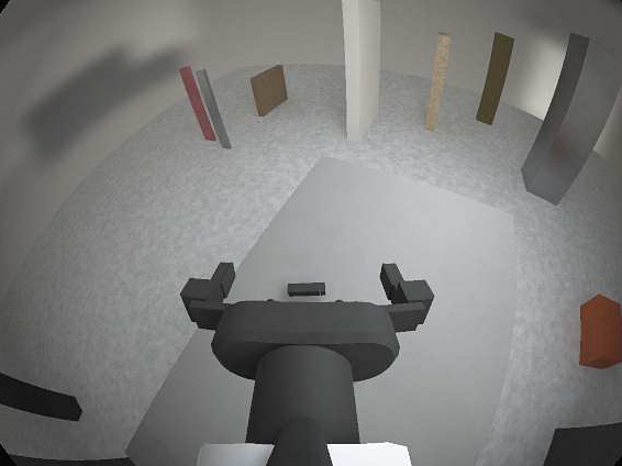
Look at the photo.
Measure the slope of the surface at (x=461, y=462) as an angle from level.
~0 deg.
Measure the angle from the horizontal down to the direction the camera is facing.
~53 deg.
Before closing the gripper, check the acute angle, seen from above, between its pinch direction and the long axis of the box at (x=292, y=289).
~1 deg.
